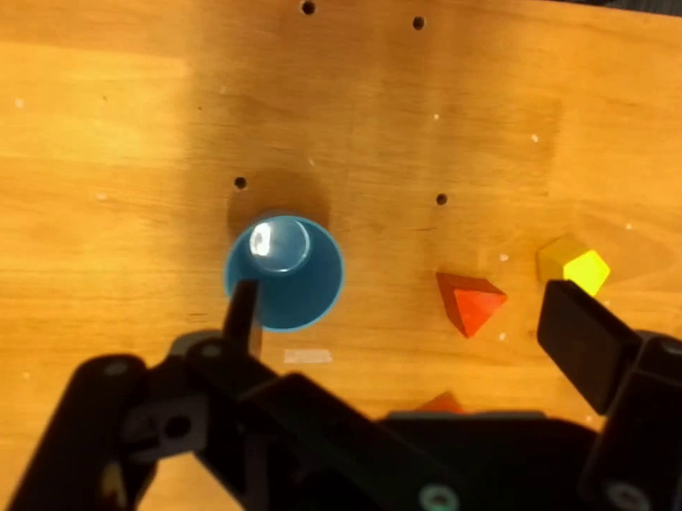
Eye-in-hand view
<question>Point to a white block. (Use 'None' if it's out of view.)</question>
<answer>None</answer>
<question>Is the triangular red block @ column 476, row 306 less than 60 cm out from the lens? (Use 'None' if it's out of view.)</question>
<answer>Yes</answer>
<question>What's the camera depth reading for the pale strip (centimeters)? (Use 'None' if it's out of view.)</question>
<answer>44.6 cm</answer>
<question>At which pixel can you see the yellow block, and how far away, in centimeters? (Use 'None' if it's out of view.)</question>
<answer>column 570, row 268, 43.8 cm</answer>
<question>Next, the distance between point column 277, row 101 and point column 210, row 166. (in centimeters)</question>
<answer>7.0 cm</answer>
